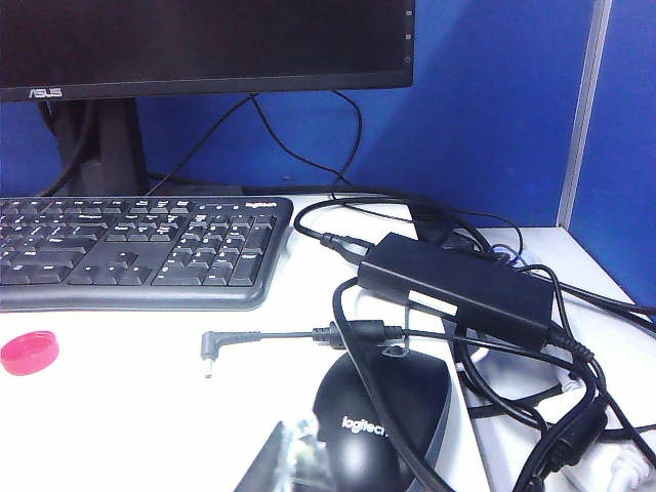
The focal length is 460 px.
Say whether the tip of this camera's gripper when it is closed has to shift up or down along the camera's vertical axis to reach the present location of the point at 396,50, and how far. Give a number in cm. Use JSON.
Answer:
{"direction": "up", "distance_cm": 19.0}

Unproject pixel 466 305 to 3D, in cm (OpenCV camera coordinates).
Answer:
(8.7, 4.0, 30.5)

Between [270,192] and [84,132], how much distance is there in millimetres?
205

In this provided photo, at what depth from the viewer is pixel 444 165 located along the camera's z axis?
55.2 cm

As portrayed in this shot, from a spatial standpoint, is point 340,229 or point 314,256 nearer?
point 314,256

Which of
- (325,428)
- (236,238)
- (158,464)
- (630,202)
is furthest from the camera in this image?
(630,202)

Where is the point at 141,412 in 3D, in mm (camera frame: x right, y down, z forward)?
(-105, 92, 256)

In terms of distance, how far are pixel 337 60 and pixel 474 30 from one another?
0.620 feet

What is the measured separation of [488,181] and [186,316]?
38.8 centimetres

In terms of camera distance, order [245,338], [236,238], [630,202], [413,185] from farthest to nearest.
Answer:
[413,185], [630,202], [236,238], [245,338]

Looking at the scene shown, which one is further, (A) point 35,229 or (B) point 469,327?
(A) point 35,229

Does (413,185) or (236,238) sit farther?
(413,185)

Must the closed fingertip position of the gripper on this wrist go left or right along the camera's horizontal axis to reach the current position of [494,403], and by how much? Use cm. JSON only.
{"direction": "right", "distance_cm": 11.0}

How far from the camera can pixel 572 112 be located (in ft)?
1.690

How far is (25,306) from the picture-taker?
1.136ft

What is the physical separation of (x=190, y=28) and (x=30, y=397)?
28.3 cm

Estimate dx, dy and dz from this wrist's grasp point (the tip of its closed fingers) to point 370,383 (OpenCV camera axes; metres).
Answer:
(0.025, 0.025, 0.111)

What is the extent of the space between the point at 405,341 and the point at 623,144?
0.322 metres

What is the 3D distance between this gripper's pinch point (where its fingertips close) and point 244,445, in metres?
0.157

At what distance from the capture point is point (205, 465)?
22.5cm

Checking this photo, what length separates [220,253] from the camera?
368 millimetres

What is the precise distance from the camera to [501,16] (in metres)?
0.472

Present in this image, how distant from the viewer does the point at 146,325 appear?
0.326 metres

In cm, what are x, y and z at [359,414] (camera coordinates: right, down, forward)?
(1.1, 7.3, 20.0)

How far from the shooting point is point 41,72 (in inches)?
15.26

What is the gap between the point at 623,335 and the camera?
400mm

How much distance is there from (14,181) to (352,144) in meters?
0.417
